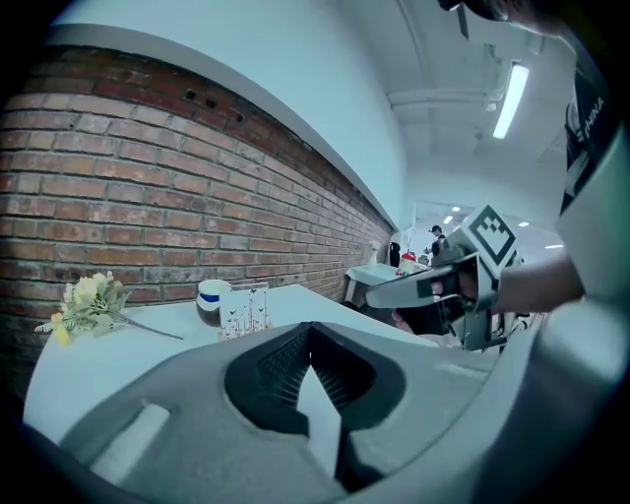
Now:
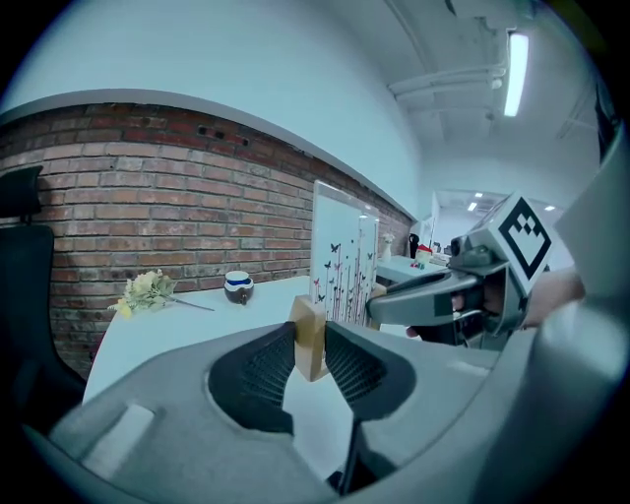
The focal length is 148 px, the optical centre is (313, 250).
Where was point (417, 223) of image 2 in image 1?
[398, 233]
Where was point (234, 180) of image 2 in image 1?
[219, 160]
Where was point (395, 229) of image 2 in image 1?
[379, 237]
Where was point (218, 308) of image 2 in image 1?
[187, 334]
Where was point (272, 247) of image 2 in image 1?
[258, 249]
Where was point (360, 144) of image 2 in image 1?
[360, 145]
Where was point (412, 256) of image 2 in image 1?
[394, 264]
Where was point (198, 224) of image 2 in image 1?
[165, 212]
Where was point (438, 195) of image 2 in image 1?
[417, 207]
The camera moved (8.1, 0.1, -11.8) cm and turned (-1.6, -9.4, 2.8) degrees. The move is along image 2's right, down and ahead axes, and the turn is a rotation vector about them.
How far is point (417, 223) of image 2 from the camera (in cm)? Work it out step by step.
Same point in image 1: (398, 233)
Lens distortion: too large to triangulate
Depth ≈ 250.2 cm
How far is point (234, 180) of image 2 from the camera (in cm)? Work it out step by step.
Same point in image 1: (219, 160)
Lens distortion: too large to triangulate
Depth ≈ 56.4 cm
